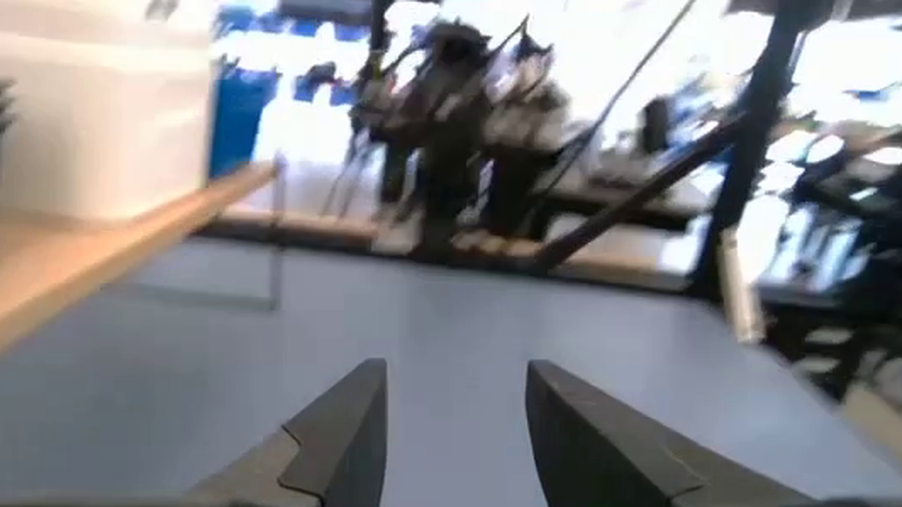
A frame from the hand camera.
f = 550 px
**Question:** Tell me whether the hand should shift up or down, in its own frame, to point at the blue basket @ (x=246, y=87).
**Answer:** up

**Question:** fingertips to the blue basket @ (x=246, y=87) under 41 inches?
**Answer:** yes

